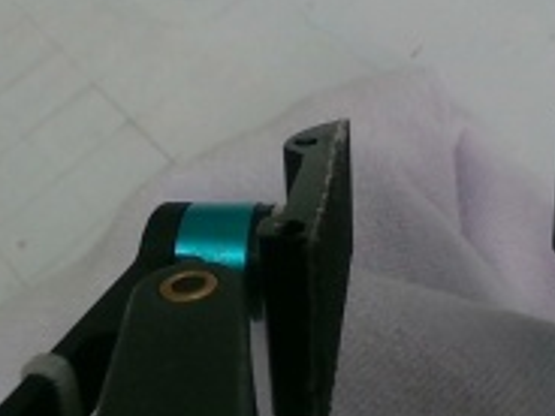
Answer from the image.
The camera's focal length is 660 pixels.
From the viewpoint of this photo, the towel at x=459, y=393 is 11.6 cm away.
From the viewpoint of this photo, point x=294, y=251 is 7.2 cm away.
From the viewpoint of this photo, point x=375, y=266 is 15.9 cm away.
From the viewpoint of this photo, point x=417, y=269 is 15.7 cm away.
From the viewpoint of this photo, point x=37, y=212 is 19.0 cm away.
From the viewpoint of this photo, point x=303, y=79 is 19.0 cm away.
